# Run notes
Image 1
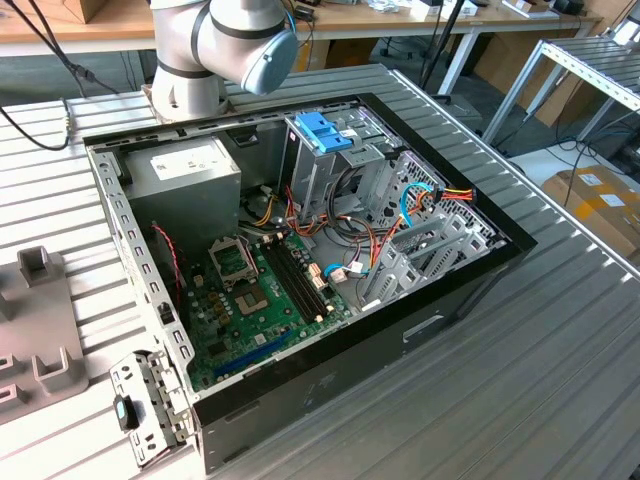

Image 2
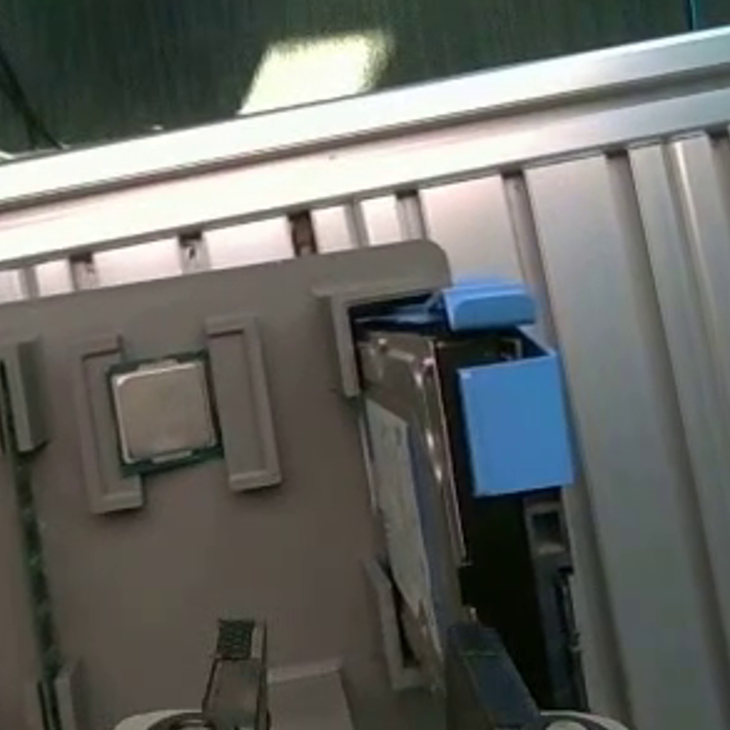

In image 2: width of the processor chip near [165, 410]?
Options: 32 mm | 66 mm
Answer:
32 mm
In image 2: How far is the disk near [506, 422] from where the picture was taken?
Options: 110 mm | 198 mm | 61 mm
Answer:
198 mm
